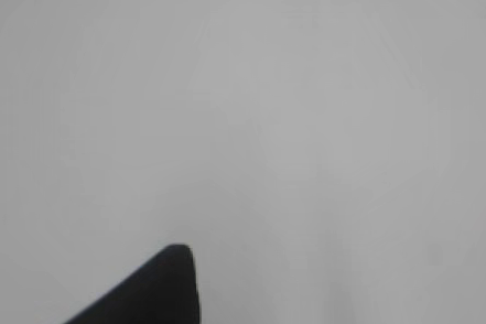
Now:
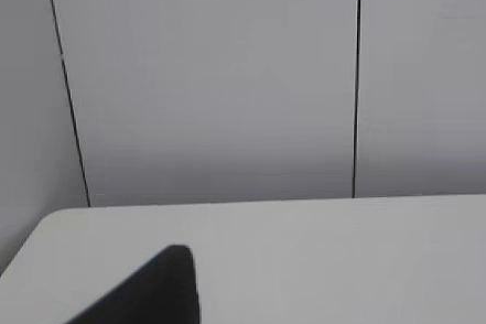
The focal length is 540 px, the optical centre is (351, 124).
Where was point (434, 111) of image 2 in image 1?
out of view
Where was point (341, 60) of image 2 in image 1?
out of view
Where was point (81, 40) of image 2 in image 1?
out of view
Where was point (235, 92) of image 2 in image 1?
out of view
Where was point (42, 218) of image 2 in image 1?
out of view
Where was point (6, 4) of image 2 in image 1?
out of view
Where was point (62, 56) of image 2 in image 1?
out of view
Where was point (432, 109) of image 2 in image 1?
out of view
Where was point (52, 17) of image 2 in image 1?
out of view
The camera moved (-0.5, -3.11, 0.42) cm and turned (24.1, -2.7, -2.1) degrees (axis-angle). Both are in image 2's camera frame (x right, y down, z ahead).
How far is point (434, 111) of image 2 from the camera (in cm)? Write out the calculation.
Match in image 1: out of view, so can't triangulate
Depth by eye ≈ 64.0 cm
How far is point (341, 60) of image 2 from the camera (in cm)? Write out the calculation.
Match in image 1: out of view, so can't triangulate
Depth by eye ≈ 60.6 cm
